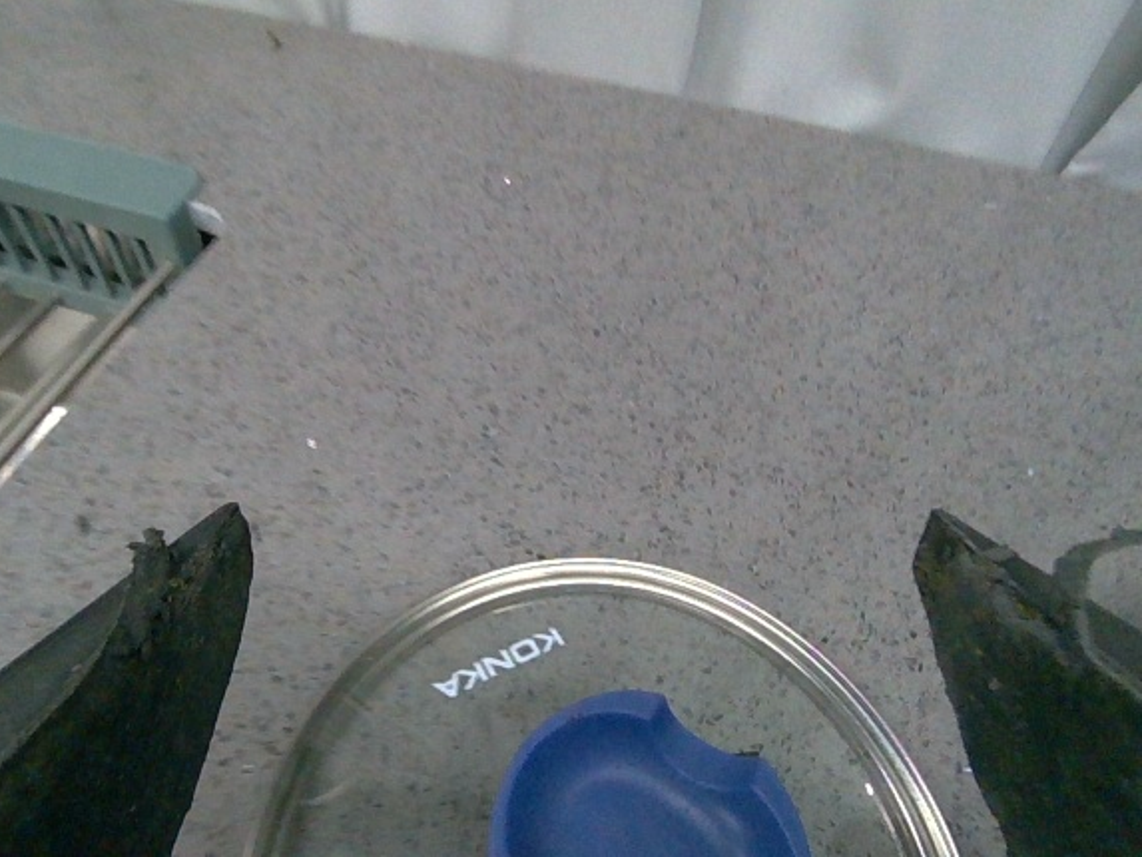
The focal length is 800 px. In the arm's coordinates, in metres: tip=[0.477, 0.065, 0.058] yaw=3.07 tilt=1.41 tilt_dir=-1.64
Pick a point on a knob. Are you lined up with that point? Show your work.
Knob: at (644, 786)
Spot straight below the gripper: (551, 784)
Error right in the image ~ 0.018 m
Error up in the image ~ 0.000 m
Image right, in the arm's axes = (cos(yaw), sin(yaw)) = (cos(3.07), sin(3.07)) = (-0.997, 0.072)
Image up, in the arm's axes = (-sin(yaw), cos(yaw)) = (-0.072, -0.997)
Move = error right * image right + error up * image up = 0.018 * (-0.997, 0.072) + 0.000 * (-0.072, -0.997) = (-0.018, 0.001) m
Target = tip + move = (0.477, 0.065) + (-0.018, 0.001) = (0.459, 0.066) m
Distance to move = sqrt((-0.018)**2 + 0.001**2) = 0.018 m
Lined up (within 0.02 m)? 0.018 < 0.02, so yes
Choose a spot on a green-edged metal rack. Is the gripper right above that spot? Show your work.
Green-edged metal rack: at (6, 299)
Spot straight below the gripper: (551, 784)
Error right in the image ~ -0.256 m
Error up in the image ~ 0.267 m
Image right, in the arm's axes = (cos(yaw), sin(yaw)) = (cos(3.07), sin(3.07)) = (-0.997, 0.072)
Image up, in the arm's axes = (-sin(yaw), cos(yaw)) = (-0.072, -0.997)
Move = error right * image right + error up * image up = -0.256 * (-0.997, 0.072) + 0.267 * (-0.072, -0.997) = (0.236, -0.285) m
Target = tip + move = (0.477, 0.065) + (0.236, -0.285) = (0.713, -0.220) m
Distance to move = sqrt(0.236**2 + (-0.285)**2) = 0.370 m
Lined up (within 0.02 m)? 0.370 >= 0.02, so no
